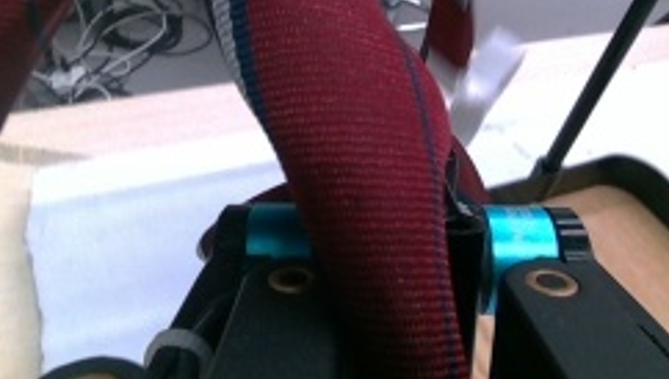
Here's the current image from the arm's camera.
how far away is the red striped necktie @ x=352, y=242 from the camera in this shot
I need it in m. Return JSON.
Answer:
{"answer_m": 0.071}
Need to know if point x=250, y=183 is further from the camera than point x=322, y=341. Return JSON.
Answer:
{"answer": true}
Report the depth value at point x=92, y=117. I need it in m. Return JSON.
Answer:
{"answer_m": 0.344}
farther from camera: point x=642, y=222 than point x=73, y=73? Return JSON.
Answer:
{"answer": false}
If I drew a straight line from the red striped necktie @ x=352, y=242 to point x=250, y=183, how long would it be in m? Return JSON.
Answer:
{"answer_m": 0.232}
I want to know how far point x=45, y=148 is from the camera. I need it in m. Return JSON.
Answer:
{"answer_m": 0.321}
